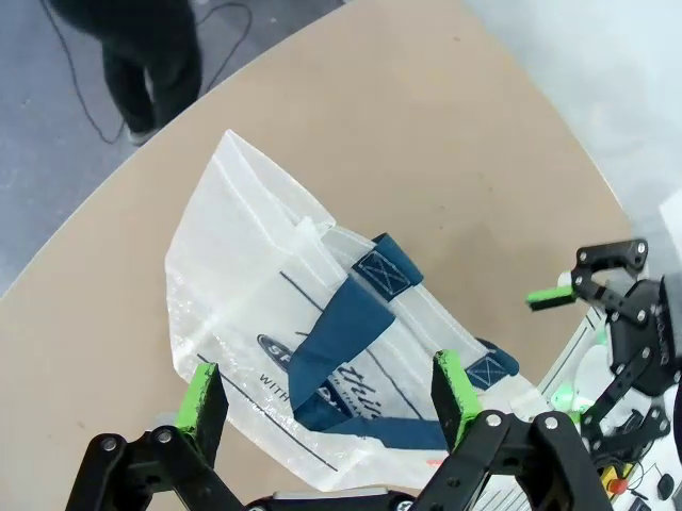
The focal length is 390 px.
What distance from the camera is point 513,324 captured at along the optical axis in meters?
0.500

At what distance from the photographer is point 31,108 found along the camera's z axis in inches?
45.34

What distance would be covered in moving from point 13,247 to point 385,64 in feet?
4.887

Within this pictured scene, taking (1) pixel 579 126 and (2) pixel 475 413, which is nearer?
(2) pixel 475 413

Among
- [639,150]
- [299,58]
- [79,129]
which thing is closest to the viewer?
[299,58]

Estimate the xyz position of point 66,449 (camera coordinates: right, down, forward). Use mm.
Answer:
(-349, 241, 359)

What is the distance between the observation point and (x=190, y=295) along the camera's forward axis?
0.370m

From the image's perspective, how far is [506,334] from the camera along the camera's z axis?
0.496 metres

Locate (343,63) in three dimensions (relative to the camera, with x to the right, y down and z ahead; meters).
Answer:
(0.004, -0.265, 0.472)

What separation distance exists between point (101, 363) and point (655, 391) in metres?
0.529

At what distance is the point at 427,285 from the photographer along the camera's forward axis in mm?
476

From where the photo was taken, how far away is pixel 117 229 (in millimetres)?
399

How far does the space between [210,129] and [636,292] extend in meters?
0.460

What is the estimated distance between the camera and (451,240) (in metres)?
0.487

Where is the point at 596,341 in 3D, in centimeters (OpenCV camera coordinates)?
(54.7, 17.2, 68.9)

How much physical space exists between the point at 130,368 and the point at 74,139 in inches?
49.96

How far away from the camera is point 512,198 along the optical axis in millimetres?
515

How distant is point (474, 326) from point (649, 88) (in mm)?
761

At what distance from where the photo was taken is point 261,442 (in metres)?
0.416

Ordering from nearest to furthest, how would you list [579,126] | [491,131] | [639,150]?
[491,131] < [639,150] < [579,126]

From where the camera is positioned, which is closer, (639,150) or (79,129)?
(639,150)

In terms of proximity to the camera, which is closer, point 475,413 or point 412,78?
point 475,413

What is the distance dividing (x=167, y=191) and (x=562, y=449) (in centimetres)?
44.3
